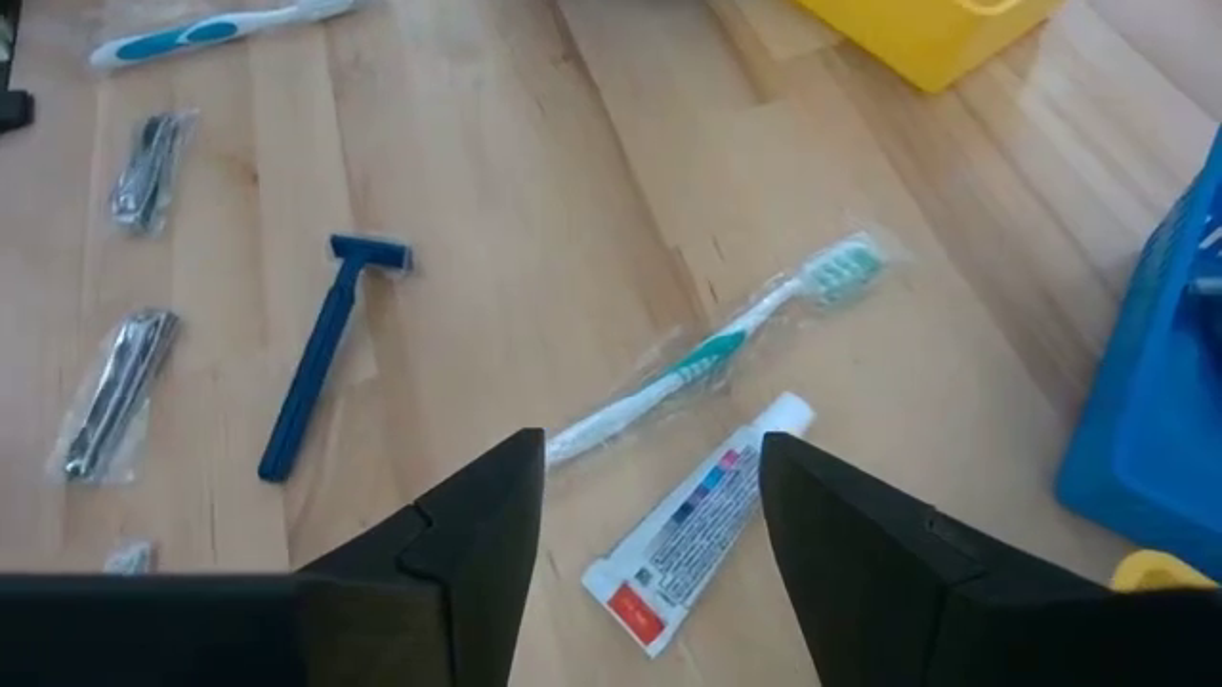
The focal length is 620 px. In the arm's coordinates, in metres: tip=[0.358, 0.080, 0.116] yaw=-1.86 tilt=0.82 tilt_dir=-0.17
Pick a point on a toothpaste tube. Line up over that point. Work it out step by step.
Toothpaste tube: pixel (697, 520)
Where the gripper would land: (679, 548)
Gap right in the picture ~ 0.007 m
Gap up in the picture ~ 0.009 m
Picture right, in the arm's axes = (cos(yaw), sin(yaw)) = (cos(-1.86), sin(-1.86)) = (-0.285, -0.958)
Picture up, in the arm's axes = (-sin(yaw), cos(yaw)) = (0.958, -0.285)
Move = gap right * picture right + gap up * picture up = 0.007 * (-0.285, -0.958) + 0.009 * (0.958, -0.285) = (0.007, -0.009) m
Target = tip + move = (0.358, 0.080) + (0.007, -0.009) = (0.365, 0.071) m
Distance to move = sqrt(0.007**2 + (-0.009)**2) = 0.011 m
Lined up to begin with (within 0.02 m)? 0.011 < 0.02, so yes
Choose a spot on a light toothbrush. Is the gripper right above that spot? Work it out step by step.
Light toothbrush: pixel (707, 353)
Where the gripper would land: (679, 548)
Gap right in the picture ~ 0.014 m
Gap up in the picture ~ 0.075 m
Picture right, in the arm's axes = (cos(yaw), sin(yaw)) = (cos(-1.86), sin(-1.86)) = (-0.285, -0.958)
Picture up, in the arm's axes = (-sin(yaw), cos(yaw)) = (0.958, -0.285)
Move = gap right * picture right + gap up * picture up = 0.014 * (-0.285, -0.958) + 0.075 * (0.958, -0.285) = (0.068, -0.035) m
Target = tip + move = (0.358, 0.080) + (0.068, -0.035) = (0.426, 0.045) m
Distance to move = sqrt(0.068**2 + (-0.035)**2) = 0.076 m
Lined up (within 0.02 m)? 0.076 >= 0.02, so no
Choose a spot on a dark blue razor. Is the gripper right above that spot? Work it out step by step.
Dark blue razor: pixel (325, 353)
Where the gripper would land: (679, 548)
Gap right in the picture ~ -0.145 m
Gap up in the picture ~ 0.081 m
Picture right, in the arm's axes = (cos(yaw), sin(yaw)) = (cos(-1.86), sin(-1.86)) = (-0.285, -0.958)
Picture up, in the arm's axes = (-sin(yaw), cos(yaw)) = (0.958, -0.285)
Move = gap right * picture right + gap up * picture up = -0.145 * (-0.285, -0.958) + 0.081 * (0.958, -0.285) = (0.119, 0.116) m
Target = tip + move = (0.358, 0.080) + (0.119, 0.116) = (0.477, 0.196) m
Distance to move = sqrt(0.119**2 + 0.116**2) = 0.166 m
Lined up (within 0.02 m)? 0.166 >= 0.02, so no
